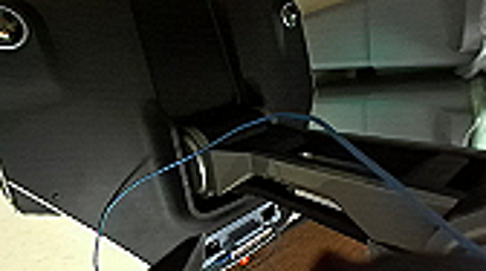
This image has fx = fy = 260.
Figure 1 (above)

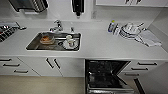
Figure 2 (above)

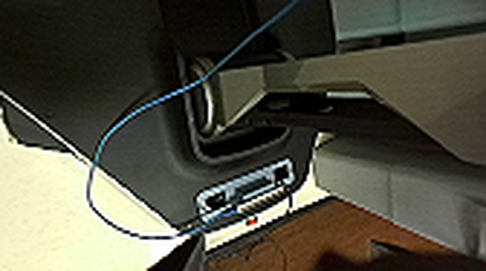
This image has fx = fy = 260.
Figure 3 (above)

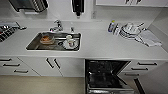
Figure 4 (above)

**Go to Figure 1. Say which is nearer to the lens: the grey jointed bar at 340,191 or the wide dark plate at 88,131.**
The grey jointed bar

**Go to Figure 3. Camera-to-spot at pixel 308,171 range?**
0.60 m

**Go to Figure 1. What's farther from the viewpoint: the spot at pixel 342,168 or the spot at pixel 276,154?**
The spot at pixel 276,154

